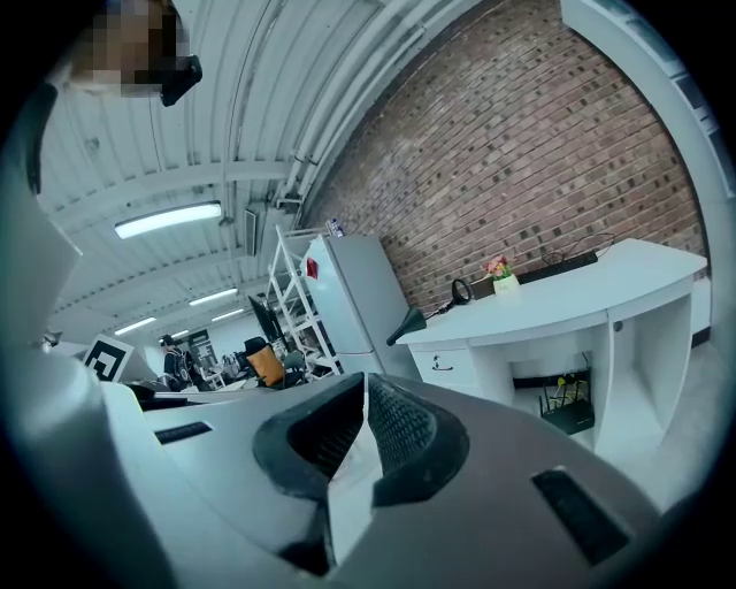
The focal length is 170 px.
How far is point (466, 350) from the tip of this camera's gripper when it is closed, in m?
0.679

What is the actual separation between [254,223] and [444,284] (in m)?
2.405

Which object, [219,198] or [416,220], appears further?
[219,198]

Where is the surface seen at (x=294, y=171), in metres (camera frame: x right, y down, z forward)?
(-0.730, -1.192, 1.463)

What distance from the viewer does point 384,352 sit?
3.658 ft

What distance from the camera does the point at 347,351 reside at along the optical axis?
4.076 ft

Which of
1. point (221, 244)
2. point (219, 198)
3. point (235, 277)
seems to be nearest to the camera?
point (219, 198)

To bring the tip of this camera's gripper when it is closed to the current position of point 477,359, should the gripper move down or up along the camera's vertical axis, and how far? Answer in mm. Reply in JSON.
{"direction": "down", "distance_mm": 235}

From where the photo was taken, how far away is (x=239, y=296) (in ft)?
12.570

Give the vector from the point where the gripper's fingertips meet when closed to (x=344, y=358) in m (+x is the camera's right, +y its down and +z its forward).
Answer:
(-0.181, 0.477, 1.213)

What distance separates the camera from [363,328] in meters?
1.082

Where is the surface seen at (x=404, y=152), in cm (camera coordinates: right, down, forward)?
(26.3, -101.6, 106.1)

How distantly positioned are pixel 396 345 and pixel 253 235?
8.180 feet

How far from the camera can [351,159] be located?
1431mm

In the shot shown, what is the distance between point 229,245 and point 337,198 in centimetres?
217.4

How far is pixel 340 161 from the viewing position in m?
1.534

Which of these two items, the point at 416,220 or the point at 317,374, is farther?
the point at 317,374

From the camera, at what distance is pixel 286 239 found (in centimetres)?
153.7

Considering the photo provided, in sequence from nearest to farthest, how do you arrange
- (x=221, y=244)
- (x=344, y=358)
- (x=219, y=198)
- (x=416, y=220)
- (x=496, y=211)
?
(x=496, y=211) < (x=416, y=220) < (x=344, y=358) < (x=219, y=198) < (x=221, y=244)

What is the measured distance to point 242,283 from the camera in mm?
3640

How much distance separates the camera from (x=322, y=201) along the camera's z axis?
6.395 feet

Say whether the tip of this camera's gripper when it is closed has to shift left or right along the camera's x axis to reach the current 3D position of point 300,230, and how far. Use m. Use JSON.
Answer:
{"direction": "left", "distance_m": 0.658}

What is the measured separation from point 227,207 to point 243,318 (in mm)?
3309

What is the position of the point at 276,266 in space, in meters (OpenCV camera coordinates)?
(-1.098, -0.302, 1.935)

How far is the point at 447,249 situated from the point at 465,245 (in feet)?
0.394

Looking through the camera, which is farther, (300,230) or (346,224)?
(346,224)

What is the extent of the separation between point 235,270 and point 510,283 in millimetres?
4323
